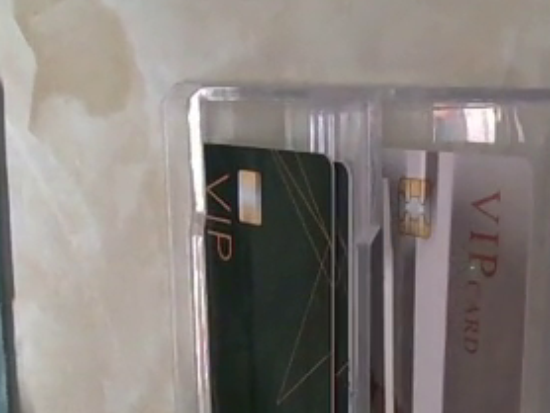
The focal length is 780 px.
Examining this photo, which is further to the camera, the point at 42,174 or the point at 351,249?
the point at 42,174

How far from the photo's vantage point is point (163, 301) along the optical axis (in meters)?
0.202

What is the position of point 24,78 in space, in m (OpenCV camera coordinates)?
(-0.059, -0.030, 0.200)

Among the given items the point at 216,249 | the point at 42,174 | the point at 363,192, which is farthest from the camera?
the point at 42,174

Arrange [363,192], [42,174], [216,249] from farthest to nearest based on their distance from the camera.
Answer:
[42,174], [216,249], [363,192]

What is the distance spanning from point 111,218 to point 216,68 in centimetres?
4.5

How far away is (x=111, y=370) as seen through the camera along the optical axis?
20.6cm

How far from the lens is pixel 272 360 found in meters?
0.157

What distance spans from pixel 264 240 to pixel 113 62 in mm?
67

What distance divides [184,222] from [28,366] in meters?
0.057

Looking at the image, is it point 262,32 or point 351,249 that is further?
point 262,32

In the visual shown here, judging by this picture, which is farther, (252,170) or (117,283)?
(117,283)

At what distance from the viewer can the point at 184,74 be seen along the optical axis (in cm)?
19.4

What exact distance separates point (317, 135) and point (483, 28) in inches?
2.48

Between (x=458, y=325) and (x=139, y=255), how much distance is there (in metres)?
0.093

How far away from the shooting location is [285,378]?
15.4 cm

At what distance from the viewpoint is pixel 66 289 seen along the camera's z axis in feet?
0.673

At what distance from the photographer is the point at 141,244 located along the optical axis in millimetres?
201

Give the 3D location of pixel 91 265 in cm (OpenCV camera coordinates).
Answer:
(-4.5, 1.5, 20.3)

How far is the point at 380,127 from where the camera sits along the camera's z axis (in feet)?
0.463

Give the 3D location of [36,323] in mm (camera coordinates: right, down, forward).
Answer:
(-60, 30, 208)

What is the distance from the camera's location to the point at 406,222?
0.462 ft

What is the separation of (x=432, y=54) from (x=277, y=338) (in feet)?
0.257
